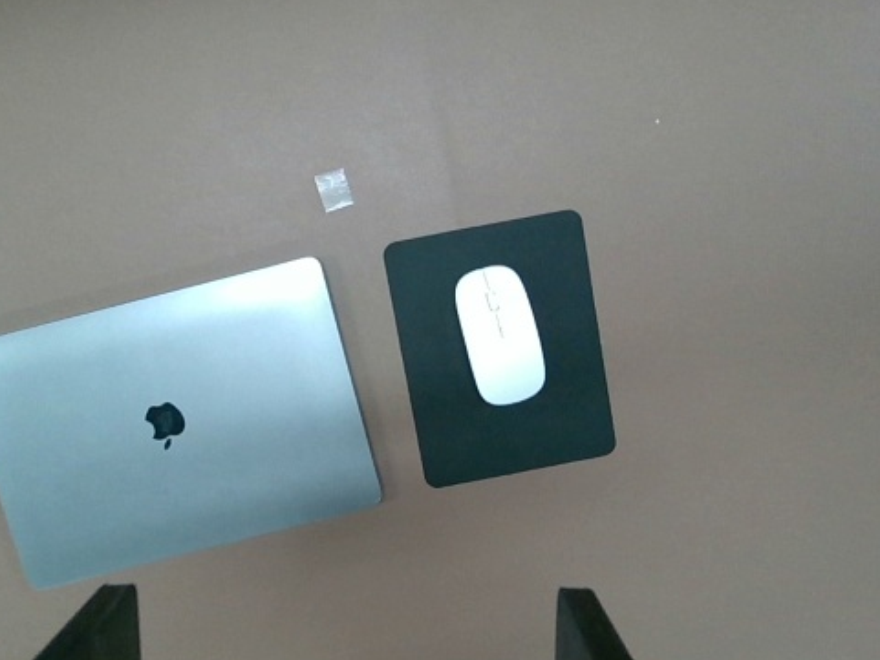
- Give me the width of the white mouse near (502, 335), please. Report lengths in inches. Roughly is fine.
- 2 in.
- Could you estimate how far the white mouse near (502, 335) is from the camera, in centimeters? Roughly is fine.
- 58 cm.
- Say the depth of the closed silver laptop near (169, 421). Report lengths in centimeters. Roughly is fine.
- 57 cm.
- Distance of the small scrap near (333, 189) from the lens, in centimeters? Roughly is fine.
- 56 cm.
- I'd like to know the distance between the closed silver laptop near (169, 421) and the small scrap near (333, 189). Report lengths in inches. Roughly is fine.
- 9 in.
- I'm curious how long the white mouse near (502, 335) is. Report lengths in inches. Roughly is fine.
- 5 in.
